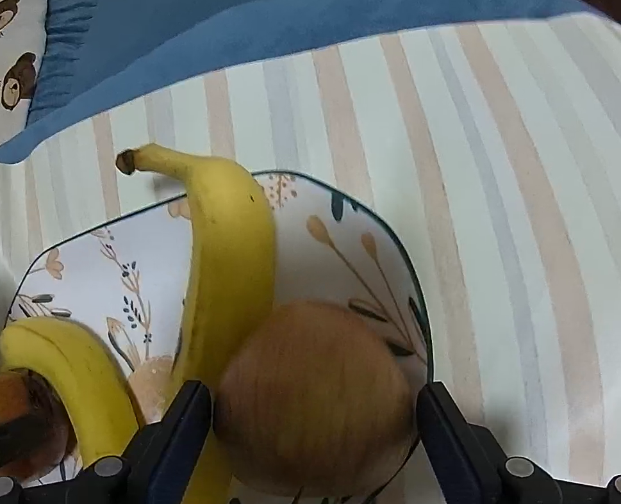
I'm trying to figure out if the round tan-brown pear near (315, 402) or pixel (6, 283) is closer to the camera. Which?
round tan-brown pear near (315, 402)
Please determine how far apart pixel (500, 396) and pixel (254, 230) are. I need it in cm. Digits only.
11.3
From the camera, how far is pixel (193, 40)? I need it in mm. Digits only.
222
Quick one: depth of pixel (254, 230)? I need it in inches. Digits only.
6.0
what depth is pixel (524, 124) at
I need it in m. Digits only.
0.154
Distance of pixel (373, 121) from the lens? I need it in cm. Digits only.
18.4
